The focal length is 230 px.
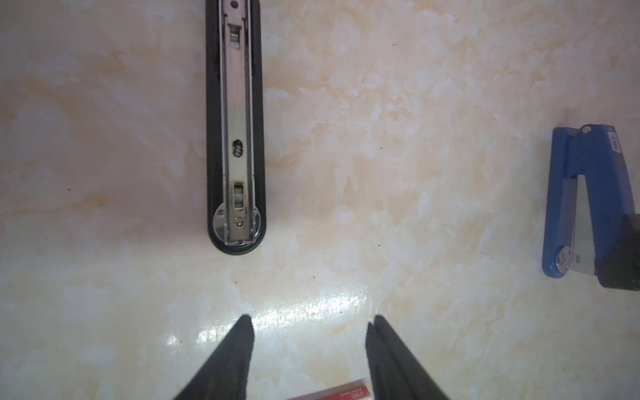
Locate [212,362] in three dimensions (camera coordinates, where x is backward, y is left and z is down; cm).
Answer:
(-6.8, 3.3, 4.6)

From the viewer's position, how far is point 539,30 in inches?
9.32

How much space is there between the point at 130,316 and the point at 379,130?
0.207m

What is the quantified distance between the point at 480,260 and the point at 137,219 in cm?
28.9

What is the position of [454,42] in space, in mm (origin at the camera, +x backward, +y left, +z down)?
(-202, -116, -128)

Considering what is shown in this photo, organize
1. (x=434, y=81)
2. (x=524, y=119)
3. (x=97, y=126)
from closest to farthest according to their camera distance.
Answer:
(x=97, y=126)
(x=434, y=81)
(x=524, y=119)

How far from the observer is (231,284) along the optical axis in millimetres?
152

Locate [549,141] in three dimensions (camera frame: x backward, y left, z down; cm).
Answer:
(-25.4, -24.5, -5.9)

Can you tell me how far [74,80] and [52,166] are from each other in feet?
0.150

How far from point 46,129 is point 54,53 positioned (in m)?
0.038

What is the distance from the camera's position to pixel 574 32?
255 millimetres

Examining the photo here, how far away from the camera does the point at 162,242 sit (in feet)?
0.448

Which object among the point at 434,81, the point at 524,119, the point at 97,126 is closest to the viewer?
the point at 97,126

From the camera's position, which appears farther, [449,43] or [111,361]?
[449,43]

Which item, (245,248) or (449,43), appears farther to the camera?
(449,43)

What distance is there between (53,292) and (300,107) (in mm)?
178

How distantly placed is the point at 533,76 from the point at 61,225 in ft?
1.313

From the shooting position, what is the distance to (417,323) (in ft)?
0.685

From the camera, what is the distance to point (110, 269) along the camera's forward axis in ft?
0.422

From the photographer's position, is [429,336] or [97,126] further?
[429,336]

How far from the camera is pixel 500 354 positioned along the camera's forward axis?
0.821 feet

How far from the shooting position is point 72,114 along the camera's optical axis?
0.118m

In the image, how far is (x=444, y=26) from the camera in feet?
0.646
